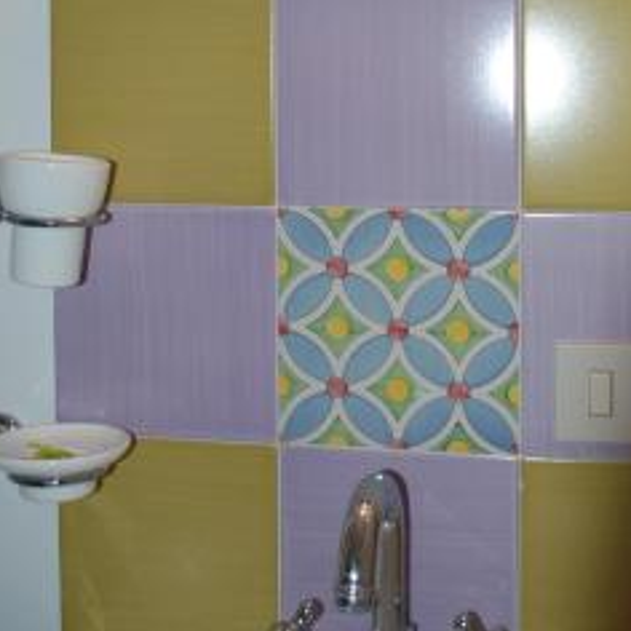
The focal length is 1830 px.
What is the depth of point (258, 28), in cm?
148.1
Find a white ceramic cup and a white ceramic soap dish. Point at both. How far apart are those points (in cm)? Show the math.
White ceramic cup: at (49, 201), depth ≈ 143.0 cm
White ceramic soap dish: at (49, 455), depth ≈ 145.1 cm
Gap in the image plane ≈ 20.3 cm
Depth gap = 145.1 - 143.0 = 2.1 cm
Distance = √(gap in the image plane² + depth gap²) = √(20.3² + 2.1²) = 20.4 cm
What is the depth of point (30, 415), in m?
1.537
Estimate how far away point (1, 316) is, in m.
1.538
